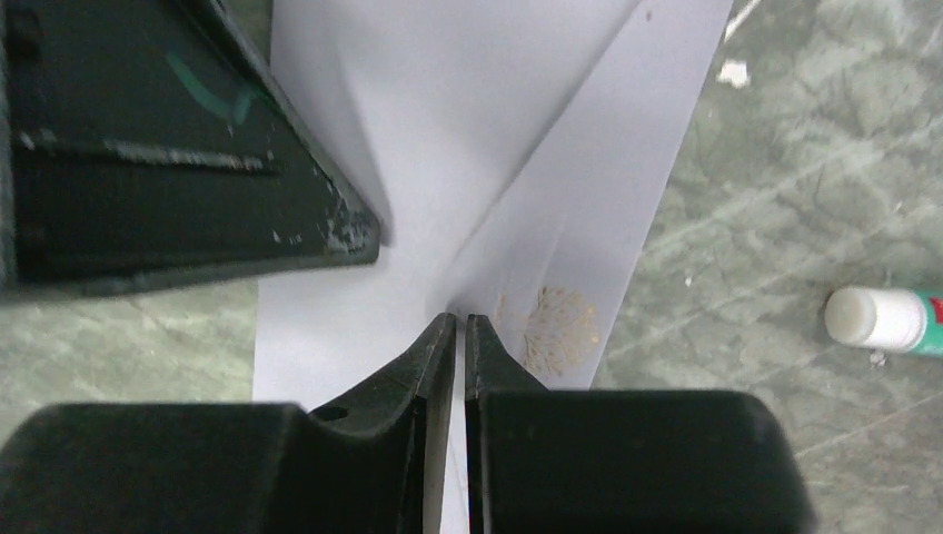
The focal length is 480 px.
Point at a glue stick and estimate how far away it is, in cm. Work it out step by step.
Pixel: (885, 319)
Edge pixels: (882, 349), (886, 289)
Apparent size = √((886 − 882)² + (349 − 289)²) = 60 px
Physical size ≈ 1.8 cm
Depth = focal length × physical size / apparent size = 480 × 1.8 / 60 = 14.4 cm
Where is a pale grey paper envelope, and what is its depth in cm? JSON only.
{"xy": [456, 95], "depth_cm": 12.7}
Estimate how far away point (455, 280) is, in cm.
14.7
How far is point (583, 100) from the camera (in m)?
0.128
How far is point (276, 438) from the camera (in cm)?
3.2
